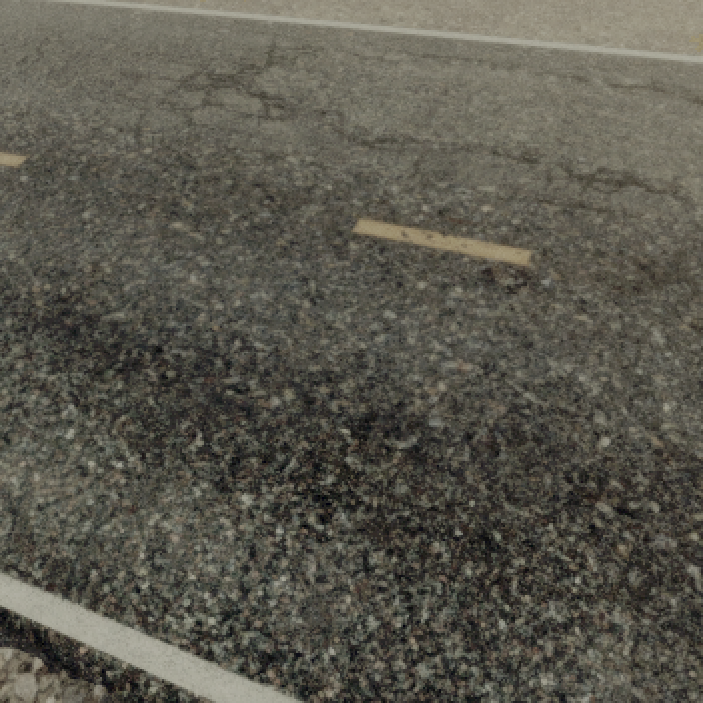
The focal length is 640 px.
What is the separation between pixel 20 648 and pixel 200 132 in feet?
16.5

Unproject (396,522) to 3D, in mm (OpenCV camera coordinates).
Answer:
(320, 1103, 4473)

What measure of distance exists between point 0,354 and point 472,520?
13.8 feet

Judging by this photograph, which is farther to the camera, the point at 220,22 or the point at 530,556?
the point at 220,22

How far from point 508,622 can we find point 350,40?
6962 mm

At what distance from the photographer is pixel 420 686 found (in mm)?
4003

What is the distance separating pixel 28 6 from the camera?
979 centimetres

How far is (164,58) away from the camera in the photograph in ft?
27.0

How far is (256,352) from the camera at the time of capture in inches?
211

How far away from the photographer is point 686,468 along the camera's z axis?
4265 millimetres

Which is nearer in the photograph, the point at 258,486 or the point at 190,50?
the point at 258,486

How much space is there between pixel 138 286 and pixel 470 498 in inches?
138

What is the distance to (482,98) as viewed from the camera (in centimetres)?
679

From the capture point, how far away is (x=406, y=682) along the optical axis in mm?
4028

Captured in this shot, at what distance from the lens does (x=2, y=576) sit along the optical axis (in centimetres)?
484

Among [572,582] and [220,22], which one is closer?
[572,582]

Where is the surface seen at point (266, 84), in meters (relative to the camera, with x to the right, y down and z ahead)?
(-1.03, -3.28, 7.54)

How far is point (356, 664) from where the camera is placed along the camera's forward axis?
13.5ft

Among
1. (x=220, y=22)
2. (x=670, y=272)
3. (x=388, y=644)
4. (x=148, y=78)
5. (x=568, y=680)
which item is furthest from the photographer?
(x=220, y=22)

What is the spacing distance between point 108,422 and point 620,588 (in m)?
3.84

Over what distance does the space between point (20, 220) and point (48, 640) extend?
4086mm

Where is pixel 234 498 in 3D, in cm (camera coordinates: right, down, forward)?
(-79, 99, 478)

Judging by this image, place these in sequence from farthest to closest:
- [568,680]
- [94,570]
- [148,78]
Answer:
1. [148,78]
2. [94,570]
3. [568,680]
